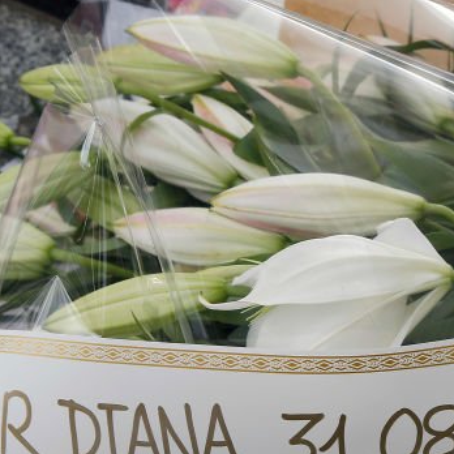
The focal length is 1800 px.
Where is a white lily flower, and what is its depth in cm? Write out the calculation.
Location: (346, 292)
Edge pixels: (213, 308), (450, 268)
Size in the image = sqrt((450 - 213)**2 + (308 - 268)**2) = 240 px
Actual size ~ 12.0 cm
Depth = focal length * actual size / size in the image = 1800 * 12.0 / 240 = 90.0 cm
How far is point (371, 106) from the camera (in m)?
0.96
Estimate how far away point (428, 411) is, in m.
0.90
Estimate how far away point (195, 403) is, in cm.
89.7
